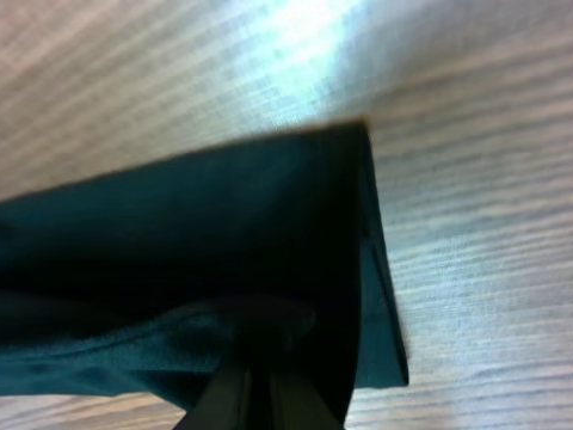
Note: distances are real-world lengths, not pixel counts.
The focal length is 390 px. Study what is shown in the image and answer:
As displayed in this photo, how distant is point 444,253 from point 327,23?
120mm

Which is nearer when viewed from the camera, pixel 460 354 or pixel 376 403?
pixel 460 354

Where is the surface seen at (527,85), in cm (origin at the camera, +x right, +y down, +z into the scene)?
(9.4, -5.1, 15.7)

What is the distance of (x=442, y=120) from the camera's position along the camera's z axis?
168 millimetres

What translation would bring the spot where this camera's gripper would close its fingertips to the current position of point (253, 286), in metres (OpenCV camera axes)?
(-0.012, 0.006, 0.124)

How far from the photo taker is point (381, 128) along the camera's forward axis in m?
0.174

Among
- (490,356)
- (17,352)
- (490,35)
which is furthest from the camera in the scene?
(17,352)

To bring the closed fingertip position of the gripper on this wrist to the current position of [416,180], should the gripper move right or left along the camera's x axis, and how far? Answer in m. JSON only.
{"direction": "right", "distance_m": 0.066}

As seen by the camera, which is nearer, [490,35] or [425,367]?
[490,35]

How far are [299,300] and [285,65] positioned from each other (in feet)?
0.399

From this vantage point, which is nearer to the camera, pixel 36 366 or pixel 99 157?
pixel 99 157

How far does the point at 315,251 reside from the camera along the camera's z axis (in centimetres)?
20.1

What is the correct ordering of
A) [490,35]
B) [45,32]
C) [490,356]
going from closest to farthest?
[490,35], [45,32], [490,356]

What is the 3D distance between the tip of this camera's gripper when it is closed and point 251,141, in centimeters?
11.6

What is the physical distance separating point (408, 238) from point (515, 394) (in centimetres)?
11.7

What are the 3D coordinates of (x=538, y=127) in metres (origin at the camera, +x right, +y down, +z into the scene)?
(0.102, -0.036, 0.163)

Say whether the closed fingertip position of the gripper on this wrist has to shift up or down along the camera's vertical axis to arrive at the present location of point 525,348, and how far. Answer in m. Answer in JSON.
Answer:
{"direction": "down", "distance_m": 0.035}

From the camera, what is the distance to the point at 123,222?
0.219m

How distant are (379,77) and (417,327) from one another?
0.135 m

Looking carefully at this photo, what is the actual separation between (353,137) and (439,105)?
0.037 metres

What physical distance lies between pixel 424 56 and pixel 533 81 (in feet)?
0.138

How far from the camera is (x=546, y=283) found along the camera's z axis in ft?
0.632

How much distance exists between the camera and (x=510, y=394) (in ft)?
0.743

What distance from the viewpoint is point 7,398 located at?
1.105ft

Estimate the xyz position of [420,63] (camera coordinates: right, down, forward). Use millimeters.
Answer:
(54, -61, 160)

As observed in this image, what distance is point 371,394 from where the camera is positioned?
247 mm

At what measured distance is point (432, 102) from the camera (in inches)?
6.51
